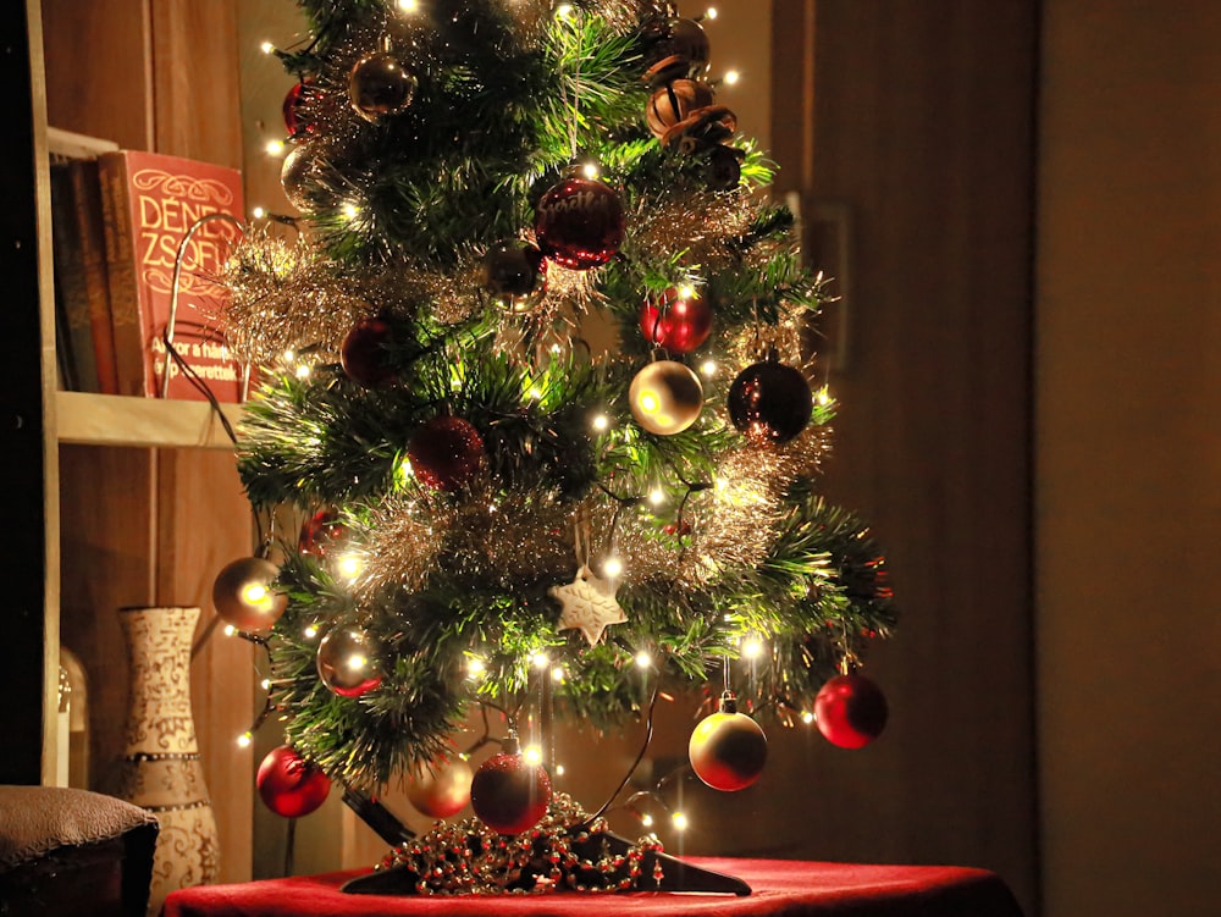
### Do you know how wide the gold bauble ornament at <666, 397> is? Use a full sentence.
A gripper closing on the gold bauble ornament at <666, 397> needs an opening of about 0.05 m.

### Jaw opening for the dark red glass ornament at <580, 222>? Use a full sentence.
Width-wise, the dark red glass ornament at <580, 222> comes in at 0.06 m.

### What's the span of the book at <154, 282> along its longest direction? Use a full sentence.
In the real world, the longest dimension of the book at <154, 282> is about 0.20 m.

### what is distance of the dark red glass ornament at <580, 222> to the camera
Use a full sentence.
Relative to the camera, the dark red glass ornament at <580, 222> sits at a depth of 1.27 m.

